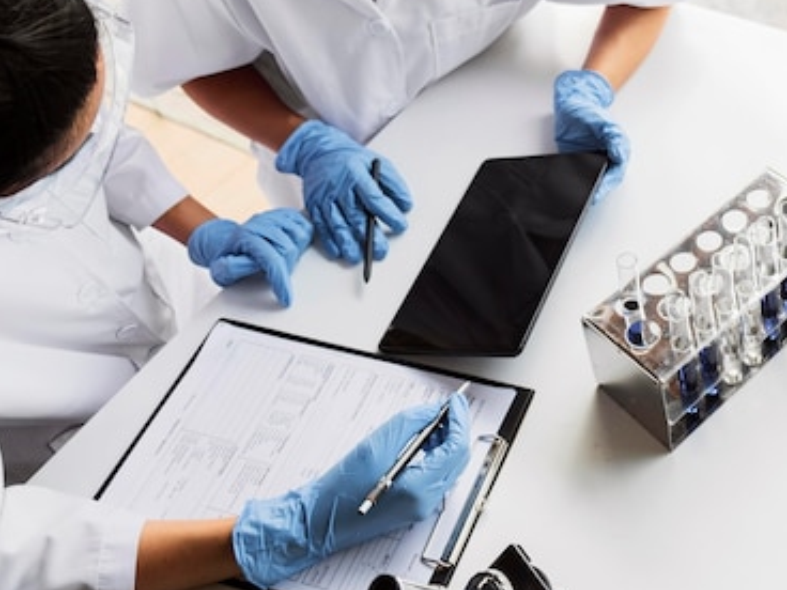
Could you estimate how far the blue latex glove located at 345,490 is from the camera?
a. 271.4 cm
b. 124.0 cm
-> b
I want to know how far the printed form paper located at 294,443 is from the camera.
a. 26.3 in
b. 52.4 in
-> b
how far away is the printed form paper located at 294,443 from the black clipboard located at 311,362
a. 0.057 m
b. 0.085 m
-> b
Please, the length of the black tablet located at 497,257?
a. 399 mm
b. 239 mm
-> b
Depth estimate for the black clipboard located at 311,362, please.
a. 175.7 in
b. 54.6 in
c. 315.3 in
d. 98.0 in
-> b
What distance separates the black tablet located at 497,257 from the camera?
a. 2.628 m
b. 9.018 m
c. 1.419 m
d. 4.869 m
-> c
